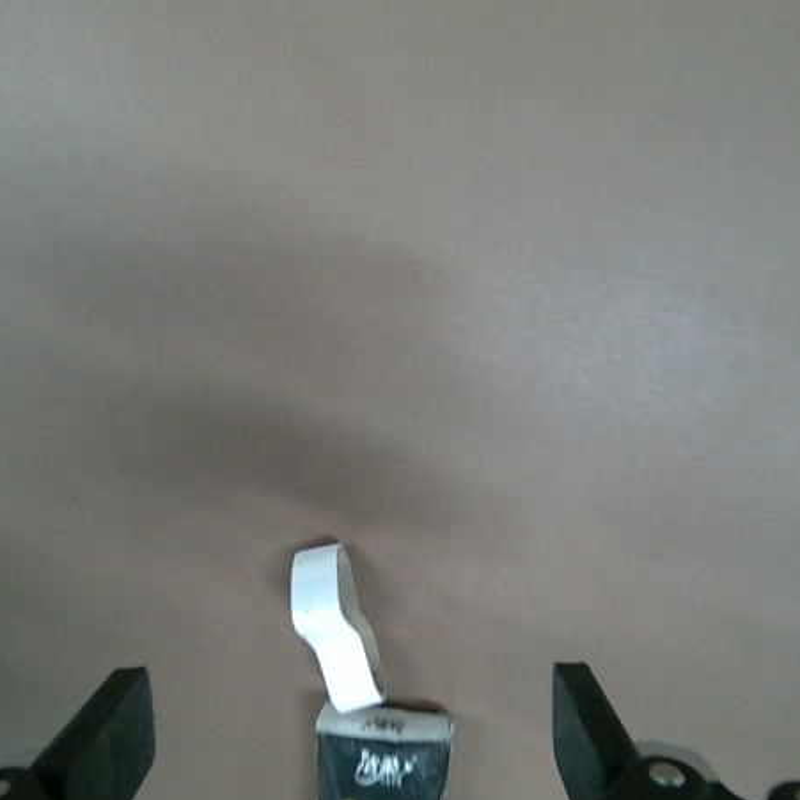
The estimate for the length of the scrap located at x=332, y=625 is sixty-five millimetres.
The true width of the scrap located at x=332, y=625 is twenty-five millimetres.
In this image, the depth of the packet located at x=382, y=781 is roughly two hundred sixty-two millimetres.
